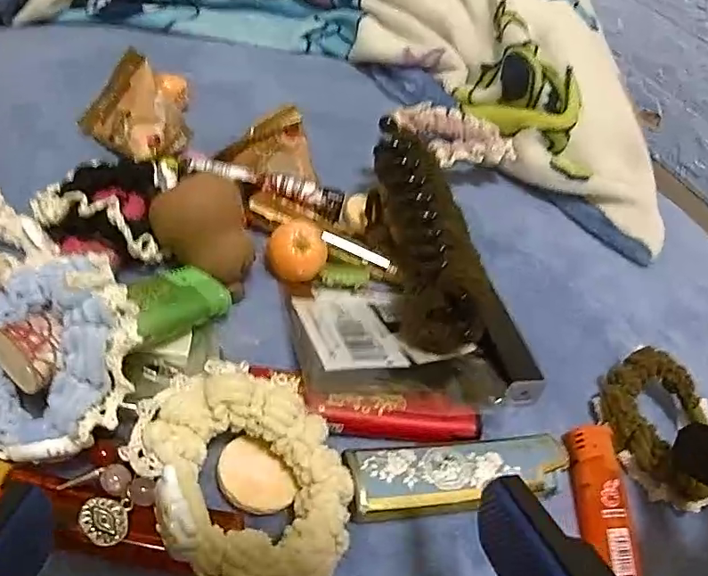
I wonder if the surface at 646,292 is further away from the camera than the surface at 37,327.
Yes.
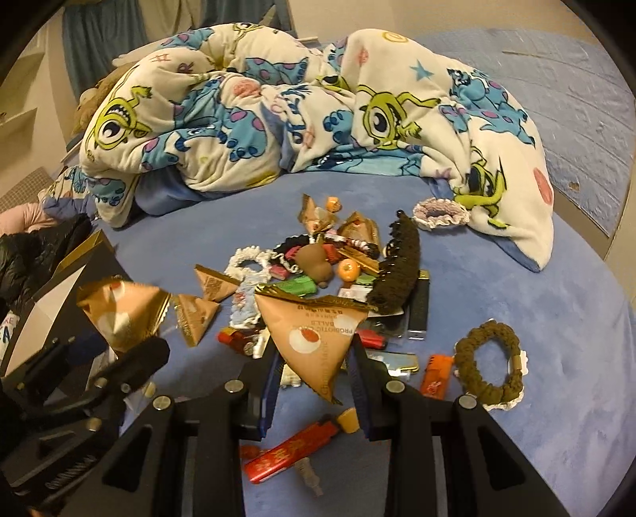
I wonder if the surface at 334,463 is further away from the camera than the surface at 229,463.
Yes.
